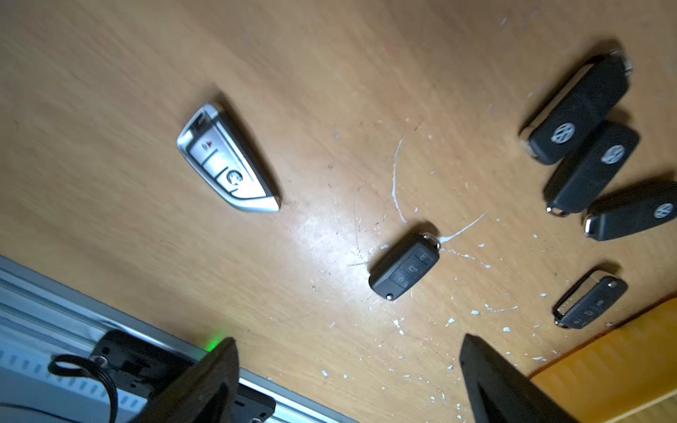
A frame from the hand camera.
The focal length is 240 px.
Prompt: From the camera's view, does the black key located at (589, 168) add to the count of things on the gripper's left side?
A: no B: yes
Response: A: no

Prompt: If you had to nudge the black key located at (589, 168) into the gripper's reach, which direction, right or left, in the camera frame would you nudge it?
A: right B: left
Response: B: left

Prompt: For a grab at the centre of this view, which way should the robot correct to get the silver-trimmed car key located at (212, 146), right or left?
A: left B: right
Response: A: left

